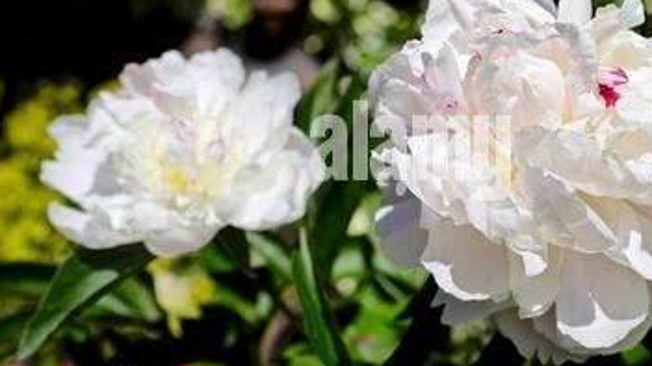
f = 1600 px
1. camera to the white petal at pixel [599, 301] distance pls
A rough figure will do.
62 centimeters
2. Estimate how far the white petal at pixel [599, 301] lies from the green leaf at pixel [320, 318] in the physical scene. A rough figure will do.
16 centimeters
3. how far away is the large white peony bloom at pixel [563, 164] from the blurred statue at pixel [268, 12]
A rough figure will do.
135 centimeters
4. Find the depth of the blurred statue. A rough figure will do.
193 centimeters
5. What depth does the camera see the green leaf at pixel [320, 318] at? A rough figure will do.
74 centimeters
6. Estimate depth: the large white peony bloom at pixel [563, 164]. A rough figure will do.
61 centimeters
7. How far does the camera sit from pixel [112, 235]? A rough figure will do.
77 centimeters
